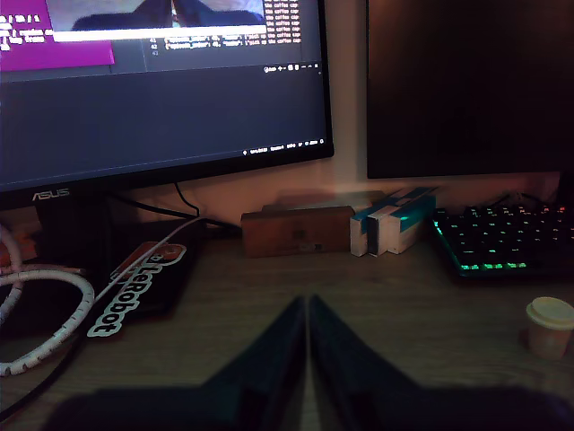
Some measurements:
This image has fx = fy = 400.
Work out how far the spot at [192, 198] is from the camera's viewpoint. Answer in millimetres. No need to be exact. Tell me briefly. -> It's 627 millimeters away.
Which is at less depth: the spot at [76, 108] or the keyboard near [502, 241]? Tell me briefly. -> Pretty sure it's the spot at [76, 108].
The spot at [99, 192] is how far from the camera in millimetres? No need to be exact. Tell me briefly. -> Roughly 432 millimeters.
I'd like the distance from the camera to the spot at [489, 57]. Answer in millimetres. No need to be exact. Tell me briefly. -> Roughly 424 millimeters.
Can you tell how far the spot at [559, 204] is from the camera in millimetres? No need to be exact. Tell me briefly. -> 556 millimeters, roughly.
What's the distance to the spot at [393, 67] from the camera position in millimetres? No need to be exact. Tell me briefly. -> Close to 443 millimeters.
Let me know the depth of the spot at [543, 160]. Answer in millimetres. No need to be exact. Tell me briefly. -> I'd say 452 millimeters.
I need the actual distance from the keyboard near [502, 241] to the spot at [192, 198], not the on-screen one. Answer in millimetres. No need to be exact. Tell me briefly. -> Looks like 430 millimeters.
